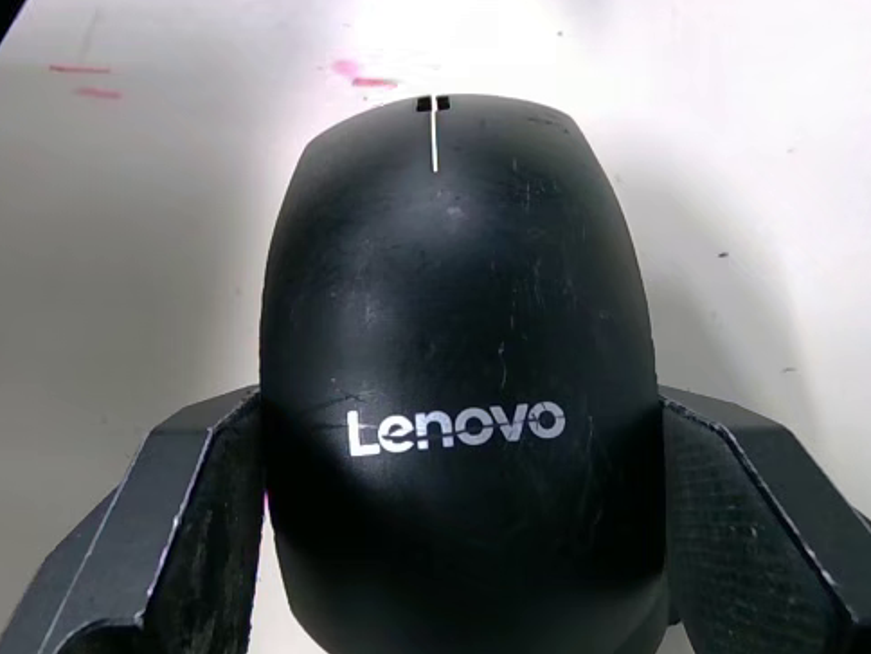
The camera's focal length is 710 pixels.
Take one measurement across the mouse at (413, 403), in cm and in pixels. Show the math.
Actual size ≈ 5.2 cm
Opposite edges: (263, 410), (656, 392)
Apparent size = sqrt((656 - 263)^2 + (410 - 392)^2) = 393 px
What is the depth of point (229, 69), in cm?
23.1
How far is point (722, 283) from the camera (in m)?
0.179
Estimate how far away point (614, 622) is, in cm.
8.5
